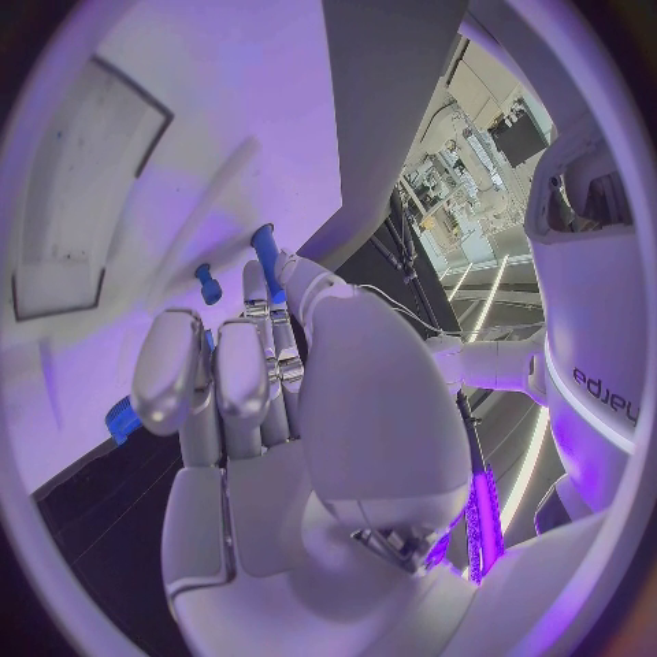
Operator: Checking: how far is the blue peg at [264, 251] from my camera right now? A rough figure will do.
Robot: 13 cm
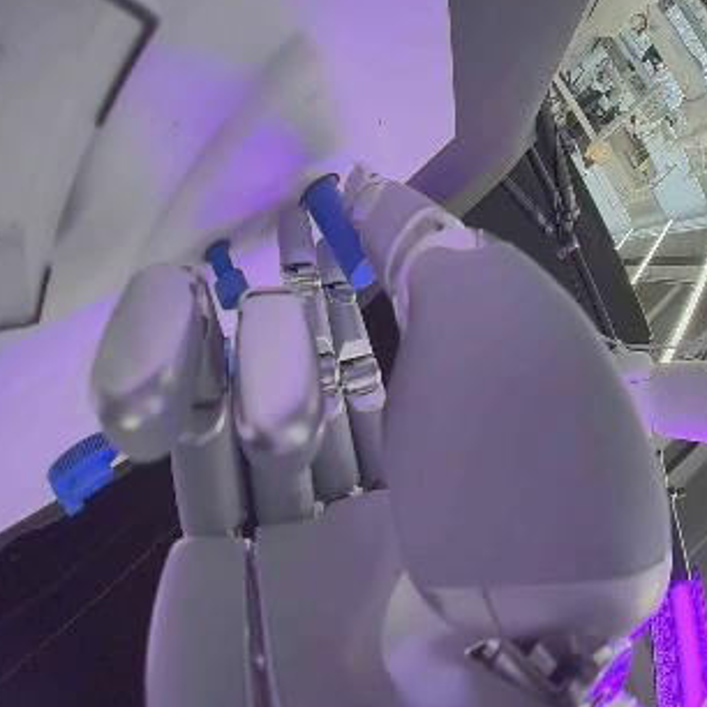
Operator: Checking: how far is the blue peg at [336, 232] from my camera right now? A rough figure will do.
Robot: 13 cm
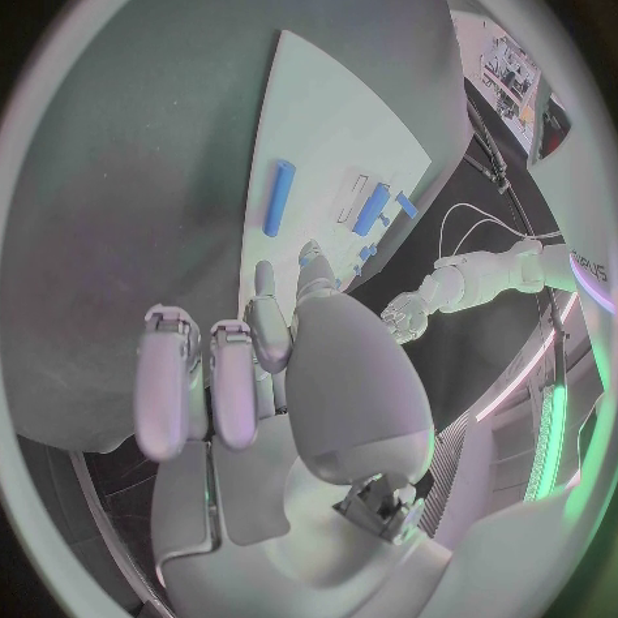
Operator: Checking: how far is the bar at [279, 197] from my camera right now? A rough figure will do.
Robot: 11 cm
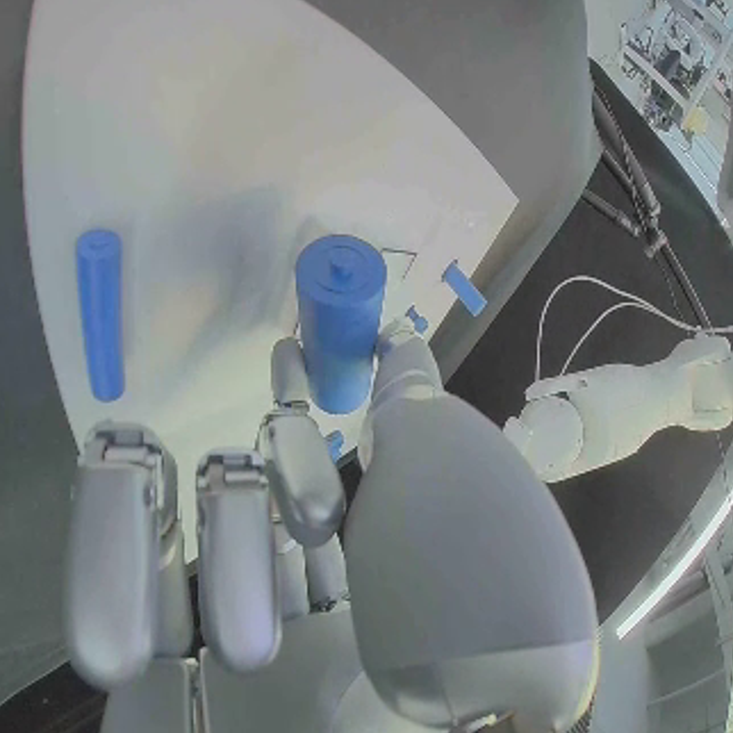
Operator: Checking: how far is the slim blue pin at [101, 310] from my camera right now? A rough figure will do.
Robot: 7 cm
